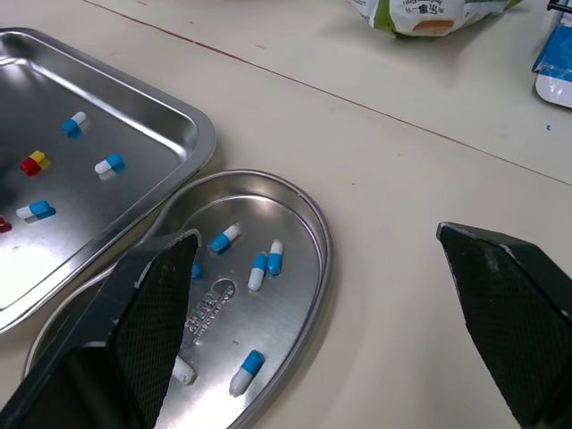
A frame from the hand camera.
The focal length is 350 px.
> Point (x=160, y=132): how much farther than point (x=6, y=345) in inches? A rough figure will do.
Approximately 4 in.
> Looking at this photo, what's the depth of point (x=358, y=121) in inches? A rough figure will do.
It's roughly 11 in from the lens.
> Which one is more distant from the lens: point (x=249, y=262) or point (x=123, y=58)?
Probably point (x=123, y=58).
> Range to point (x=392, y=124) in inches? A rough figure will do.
Roughly 11 in from the viewpoint.
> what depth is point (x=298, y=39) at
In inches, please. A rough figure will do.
That's 14 in.
